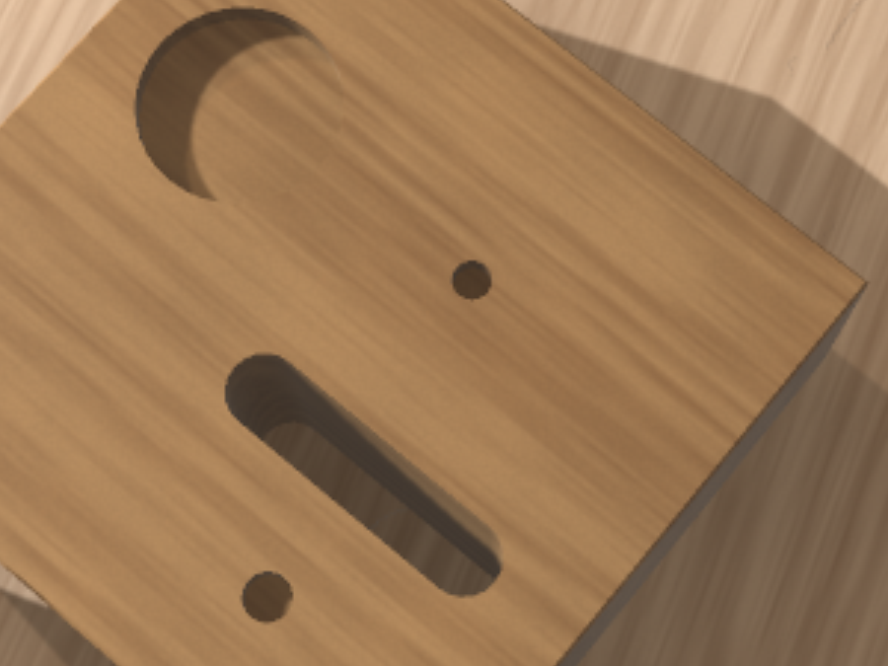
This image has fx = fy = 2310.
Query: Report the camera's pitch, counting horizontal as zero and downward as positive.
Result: 76 degrees.
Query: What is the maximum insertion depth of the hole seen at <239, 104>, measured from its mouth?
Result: 5 millimetres.
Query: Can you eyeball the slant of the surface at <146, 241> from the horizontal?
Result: 0 degrees.
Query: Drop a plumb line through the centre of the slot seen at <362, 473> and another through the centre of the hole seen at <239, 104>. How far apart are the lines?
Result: 60 millimetres.
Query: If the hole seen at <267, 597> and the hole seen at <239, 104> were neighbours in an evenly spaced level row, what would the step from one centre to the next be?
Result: 74 millimetres.
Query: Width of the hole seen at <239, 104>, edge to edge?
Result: 32 millimetres.
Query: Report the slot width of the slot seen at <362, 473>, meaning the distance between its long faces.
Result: 11 millimetres.
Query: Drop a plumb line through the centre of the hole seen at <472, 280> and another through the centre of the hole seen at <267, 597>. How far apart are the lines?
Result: 55 millimetres.
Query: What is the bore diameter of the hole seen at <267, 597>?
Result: 7 millimetres.
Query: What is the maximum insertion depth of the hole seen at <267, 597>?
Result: 3 millimetres.
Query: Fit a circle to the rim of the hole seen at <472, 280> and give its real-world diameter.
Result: 6 millimetres.
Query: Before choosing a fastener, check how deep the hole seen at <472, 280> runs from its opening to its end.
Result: 4 millimetres.
